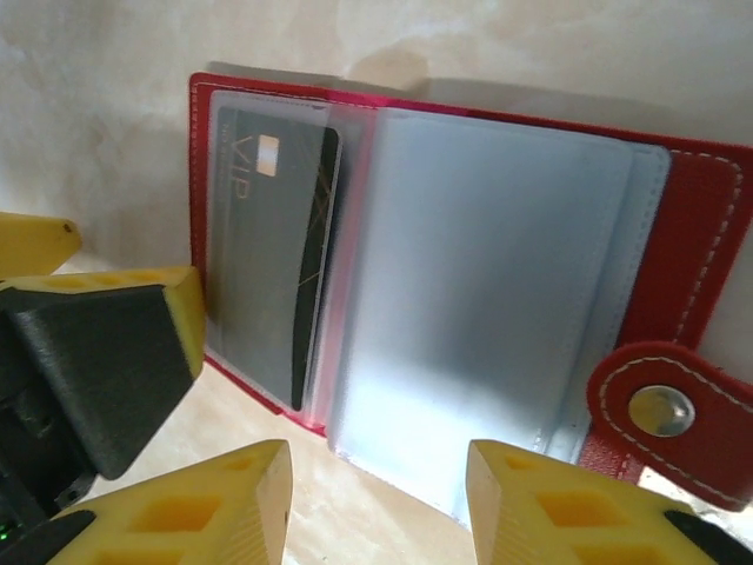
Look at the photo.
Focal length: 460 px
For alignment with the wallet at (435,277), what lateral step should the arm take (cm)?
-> right 1.3 cm
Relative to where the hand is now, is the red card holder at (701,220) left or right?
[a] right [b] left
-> [a]
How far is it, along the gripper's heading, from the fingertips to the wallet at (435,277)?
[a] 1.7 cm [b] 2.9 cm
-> [b]
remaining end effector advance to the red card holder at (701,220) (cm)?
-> 1.2 cm
